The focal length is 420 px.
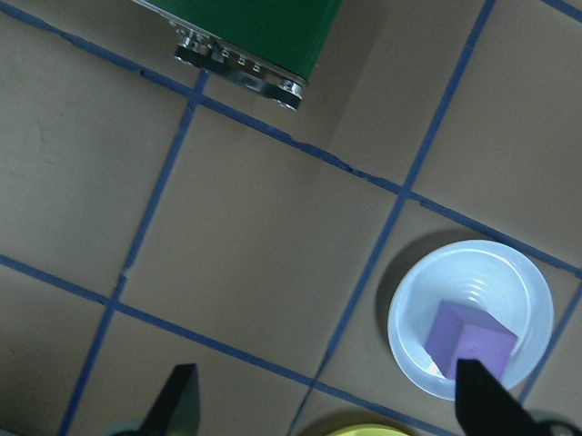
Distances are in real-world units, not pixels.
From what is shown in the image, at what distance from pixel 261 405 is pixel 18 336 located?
282 mm

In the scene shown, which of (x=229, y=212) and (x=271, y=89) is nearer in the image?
(x=271, y=89)

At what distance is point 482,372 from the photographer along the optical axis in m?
0.132

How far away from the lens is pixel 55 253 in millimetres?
450

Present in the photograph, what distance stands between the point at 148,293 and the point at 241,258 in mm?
109

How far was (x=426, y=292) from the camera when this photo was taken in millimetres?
468

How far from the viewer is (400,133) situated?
0.444 metres

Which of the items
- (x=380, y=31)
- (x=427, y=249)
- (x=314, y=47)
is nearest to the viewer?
(x=314, y=47)

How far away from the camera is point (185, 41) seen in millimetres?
384

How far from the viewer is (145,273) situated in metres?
0.458

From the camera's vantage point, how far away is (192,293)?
0.463 metres

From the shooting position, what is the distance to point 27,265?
45.1 centimetres

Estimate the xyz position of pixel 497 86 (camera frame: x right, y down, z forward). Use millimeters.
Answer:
(213, -137, 440)

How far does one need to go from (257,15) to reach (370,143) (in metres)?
0.170

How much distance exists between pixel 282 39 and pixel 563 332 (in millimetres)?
452

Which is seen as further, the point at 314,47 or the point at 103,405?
the point at 103,405

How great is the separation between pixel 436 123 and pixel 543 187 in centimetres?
14.0

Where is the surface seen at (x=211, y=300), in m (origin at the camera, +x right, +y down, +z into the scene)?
(-0.092, 0.092, 0.465)

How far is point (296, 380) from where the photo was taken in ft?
1.583

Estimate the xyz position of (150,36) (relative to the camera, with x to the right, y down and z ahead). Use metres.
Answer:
(-0.144, -0.180, 0.419)

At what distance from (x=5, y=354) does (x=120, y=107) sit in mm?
305

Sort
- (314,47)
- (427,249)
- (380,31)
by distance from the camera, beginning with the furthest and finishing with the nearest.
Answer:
(427,249) > (380,31) > (314,47)

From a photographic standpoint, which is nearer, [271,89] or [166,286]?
[271,89]
